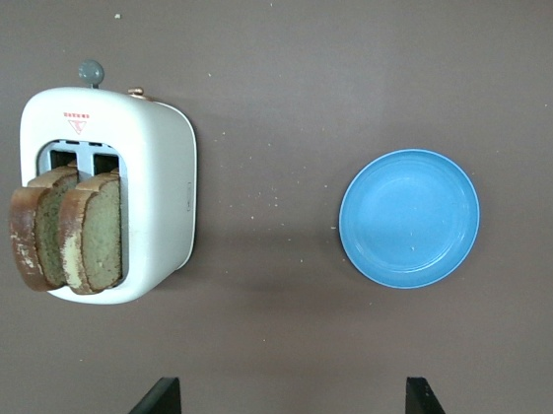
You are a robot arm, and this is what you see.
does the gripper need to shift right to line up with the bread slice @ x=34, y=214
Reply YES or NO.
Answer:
NO
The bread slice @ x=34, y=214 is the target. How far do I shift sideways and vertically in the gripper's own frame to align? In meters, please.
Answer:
left by 0.227 meters / up by 0.071 meters
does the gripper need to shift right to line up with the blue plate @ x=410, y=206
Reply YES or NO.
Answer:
YES
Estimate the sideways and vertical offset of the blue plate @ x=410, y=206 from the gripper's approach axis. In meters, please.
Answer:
right by 0.141 meters / up by 0.077 meters
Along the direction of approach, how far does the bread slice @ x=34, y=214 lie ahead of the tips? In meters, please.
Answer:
0.157 meters
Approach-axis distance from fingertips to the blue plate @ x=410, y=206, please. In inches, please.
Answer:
15.4 inches
